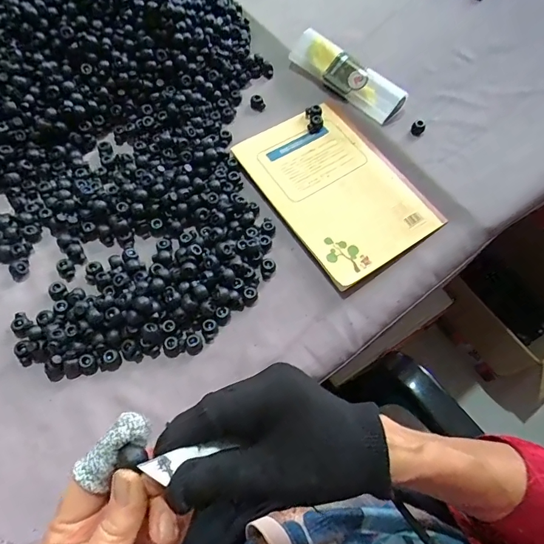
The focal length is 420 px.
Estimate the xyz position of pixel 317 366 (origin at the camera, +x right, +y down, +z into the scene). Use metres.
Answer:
(0.042, 0.087, 0.390)

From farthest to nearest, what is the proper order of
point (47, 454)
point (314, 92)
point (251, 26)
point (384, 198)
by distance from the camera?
point (251, 26) > point (314, 92) > point (384, 198) > point (47, 454)

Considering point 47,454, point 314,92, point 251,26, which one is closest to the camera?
point 47,454

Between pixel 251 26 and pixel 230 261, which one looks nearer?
pixel 230 261

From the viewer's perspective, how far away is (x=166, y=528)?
21.7 cm

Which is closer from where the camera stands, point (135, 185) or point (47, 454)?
point (47, 454)

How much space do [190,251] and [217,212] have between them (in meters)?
0.05

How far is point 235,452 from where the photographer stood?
214mm

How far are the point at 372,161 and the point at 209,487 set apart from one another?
0.39 metres

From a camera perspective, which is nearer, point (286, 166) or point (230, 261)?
point (230, 261)

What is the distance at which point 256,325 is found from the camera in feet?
1.32

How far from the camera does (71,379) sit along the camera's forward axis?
0.37 meters

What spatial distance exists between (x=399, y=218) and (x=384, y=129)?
119 millimetres

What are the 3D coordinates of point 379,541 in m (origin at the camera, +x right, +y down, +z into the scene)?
(0.074, 0.185, 0.290)

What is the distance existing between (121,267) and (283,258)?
0.524ft

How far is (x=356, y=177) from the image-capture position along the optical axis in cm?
46.8

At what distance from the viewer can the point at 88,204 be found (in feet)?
1.42

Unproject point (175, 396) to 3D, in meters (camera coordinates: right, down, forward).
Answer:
(-0.083, 0.108, 0.366)

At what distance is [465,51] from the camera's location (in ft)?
1.89

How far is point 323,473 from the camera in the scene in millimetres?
220

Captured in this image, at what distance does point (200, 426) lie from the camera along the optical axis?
222 mm

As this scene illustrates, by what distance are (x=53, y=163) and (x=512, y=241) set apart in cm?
90.4

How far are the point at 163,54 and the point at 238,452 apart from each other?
46.2 centimetres
